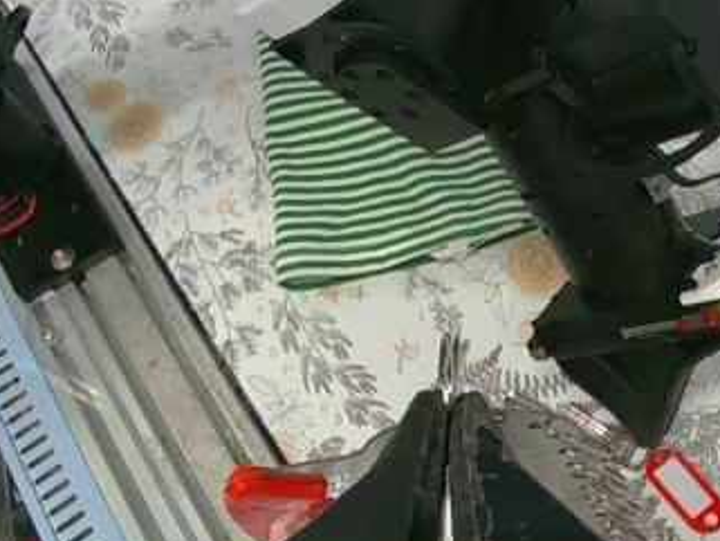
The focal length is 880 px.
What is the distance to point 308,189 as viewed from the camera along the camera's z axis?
1.802ft

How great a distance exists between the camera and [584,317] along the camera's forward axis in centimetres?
37.6

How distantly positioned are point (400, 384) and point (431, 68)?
228mm

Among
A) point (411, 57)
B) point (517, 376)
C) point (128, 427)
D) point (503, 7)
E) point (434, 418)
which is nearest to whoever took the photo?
point (434, 418)

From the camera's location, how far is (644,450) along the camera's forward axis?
0.442 metres

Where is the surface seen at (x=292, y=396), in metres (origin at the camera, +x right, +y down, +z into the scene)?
(-0.037, 0.071, 0.502)

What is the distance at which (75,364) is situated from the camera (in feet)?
1.779

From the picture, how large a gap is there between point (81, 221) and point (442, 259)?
232mm

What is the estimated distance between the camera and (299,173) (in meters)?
0.556

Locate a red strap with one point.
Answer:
(277, 499)

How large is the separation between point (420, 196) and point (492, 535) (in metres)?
0.449

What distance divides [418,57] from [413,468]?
8.68 inches

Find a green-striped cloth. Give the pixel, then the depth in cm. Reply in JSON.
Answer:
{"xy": [382, 173], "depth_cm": 54.1}

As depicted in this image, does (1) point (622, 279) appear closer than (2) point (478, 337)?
Yes

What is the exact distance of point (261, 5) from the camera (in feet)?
0.977

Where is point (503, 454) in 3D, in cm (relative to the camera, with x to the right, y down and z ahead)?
(1.8, 2.3, 10.7)

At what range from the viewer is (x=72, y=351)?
1.793 feet

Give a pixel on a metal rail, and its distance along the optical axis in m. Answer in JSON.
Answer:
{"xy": [113, 420], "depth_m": 0.519}

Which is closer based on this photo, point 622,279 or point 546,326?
point 622,279

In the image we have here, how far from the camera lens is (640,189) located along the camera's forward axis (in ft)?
1.153
